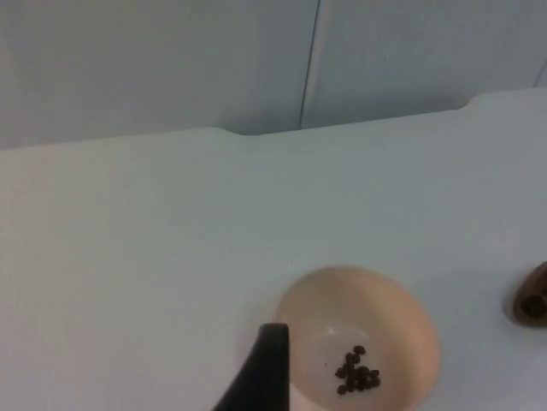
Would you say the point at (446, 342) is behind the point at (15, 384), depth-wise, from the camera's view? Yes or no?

Yes

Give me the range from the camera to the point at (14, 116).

Approx. 60.9 centimetres

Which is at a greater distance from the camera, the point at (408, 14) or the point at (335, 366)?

The point at (408, 14)

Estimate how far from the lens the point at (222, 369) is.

Approx. 48.7 centimetres

